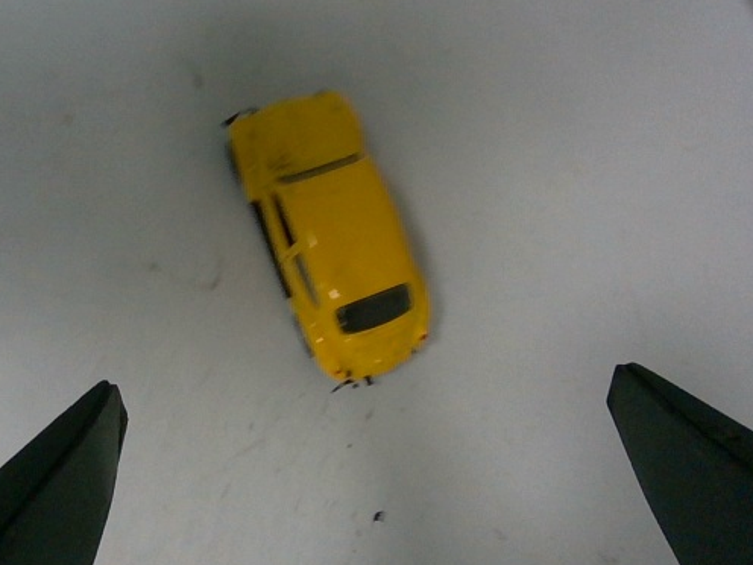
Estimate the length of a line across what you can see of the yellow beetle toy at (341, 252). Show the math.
True size: about 10.1 cm
Edges: (279, 103), (390, 369)
Apparent size = sqrt((390 - 279)^2 + (369 - 103)^2) = 288 px
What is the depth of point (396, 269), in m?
0.20
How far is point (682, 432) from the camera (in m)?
0.08
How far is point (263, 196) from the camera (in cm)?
20.4
